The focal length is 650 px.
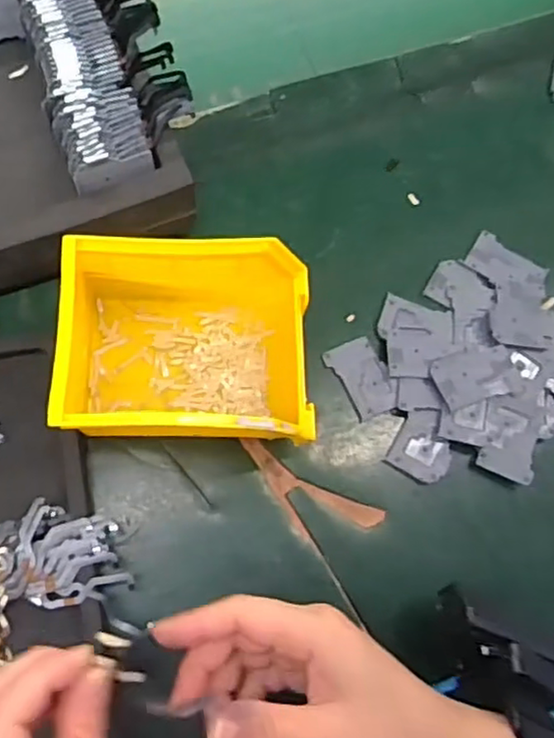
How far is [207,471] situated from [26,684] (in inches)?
6.44

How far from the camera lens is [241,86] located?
469 millimetres

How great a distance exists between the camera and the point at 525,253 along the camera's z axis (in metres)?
0.45

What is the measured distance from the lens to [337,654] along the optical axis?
28.1 centimetres

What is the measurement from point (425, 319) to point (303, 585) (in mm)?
179

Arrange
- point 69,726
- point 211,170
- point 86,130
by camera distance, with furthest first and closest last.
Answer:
1. point 211,170
2. point 86,130
3. point 69,726

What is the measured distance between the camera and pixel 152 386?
387mm

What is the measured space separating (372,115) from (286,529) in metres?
0.29

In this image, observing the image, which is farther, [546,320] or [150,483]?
[546,320]

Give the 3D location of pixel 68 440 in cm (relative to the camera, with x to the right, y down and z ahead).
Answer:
(-11.9, 4.0, 35.6)

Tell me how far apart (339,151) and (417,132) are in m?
0.06

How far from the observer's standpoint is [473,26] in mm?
486

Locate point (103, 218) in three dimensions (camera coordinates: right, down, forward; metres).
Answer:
(-0.102, -0.088, 0.363)

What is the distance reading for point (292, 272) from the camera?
380mm

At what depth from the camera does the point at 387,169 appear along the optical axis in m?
0.46

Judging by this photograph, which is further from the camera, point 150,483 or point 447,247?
point 447,247

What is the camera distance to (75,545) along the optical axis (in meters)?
0.34

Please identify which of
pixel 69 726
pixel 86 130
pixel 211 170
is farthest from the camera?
pixel 211 170

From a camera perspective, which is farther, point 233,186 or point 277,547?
point 233,186

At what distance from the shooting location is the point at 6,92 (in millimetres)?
415

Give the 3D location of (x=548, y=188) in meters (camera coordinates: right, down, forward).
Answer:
(0.179, -0.123, 0.464)

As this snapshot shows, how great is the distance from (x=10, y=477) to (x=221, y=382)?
0.438 ft

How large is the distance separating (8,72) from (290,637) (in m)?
0.40
